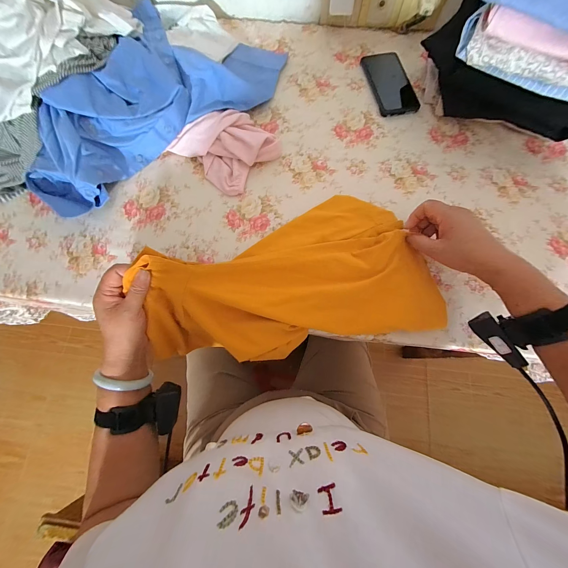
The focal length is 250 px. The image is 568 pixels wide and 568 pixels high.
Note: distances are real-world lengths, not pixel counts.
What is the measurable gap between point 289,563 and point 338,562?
0.035 meters

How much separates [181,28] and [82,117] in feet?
0.965

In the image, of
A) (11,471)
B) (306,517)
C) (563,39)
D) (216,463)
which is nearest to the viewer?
(306,517)

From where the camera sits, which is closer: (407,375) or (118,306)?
(118,306)

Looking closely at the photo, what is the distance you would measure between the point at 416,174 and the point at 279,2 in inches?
20.15

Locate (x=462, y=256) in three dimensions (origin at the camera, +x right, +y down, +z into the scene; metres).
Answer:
(0.222, -0.034, 0.312)

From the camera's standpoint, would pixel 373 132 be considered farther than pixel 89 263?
Yes

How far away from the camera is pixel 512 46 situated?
0.361 meters

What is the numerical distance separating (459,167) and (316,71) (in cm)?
35.7

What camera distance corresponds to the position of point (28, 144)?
437 mm

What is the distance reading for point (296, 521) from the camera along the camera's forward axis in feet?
0.677

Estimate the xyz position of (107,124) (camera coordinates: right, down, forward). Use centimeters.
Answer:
(-32.5, -29.4, 46.2)

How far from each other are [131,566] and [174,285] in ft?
0.900

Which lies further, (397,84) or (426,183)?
(397,84)

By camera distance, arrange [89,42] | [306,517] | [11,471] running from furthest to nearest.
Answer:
1. [11,471]
2. [89,42]
3. [306,517]

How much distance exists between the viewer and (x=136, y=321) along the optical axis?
13.33 inches

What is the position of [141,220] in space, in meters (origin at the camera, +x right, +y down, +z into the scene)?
(-0.254, -0.112, 0.446)

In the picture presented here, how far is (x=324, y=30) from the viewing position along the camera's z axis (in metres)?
0.573

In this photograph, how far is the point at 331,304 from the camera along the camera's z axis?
370mm

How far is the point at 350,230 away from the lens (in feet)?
1.326

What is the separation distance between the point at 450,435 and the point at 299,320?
121.3 cm

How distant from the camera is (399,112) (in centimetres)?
49.8

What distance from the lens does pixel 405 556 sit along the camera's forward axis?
174 millimetres
